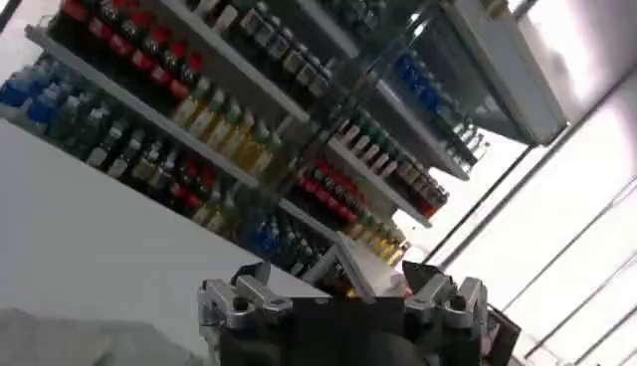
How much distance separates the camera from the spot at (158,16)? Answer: 136.8 cm.
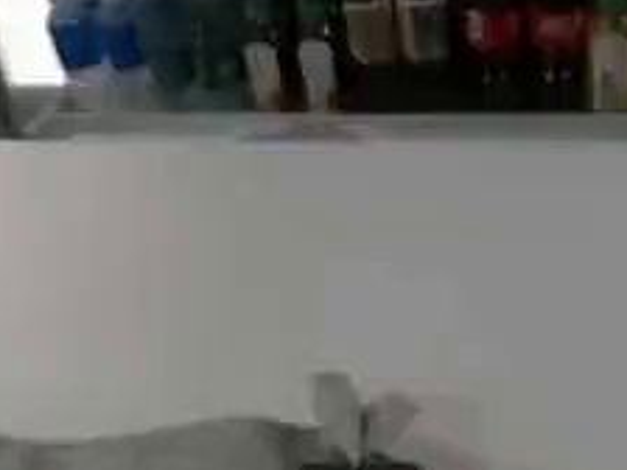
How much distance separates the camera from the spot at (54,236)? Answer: 33.7 cm.
